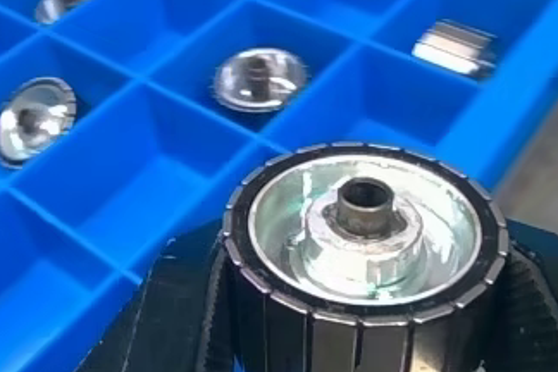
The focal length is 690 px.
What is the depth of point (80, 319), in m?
0.17
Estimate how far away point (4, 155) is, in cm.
25.8
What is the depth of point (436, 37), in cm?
27.1
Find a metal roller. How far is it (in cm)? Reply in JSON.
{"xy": [365, 250], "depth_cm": 8.1}
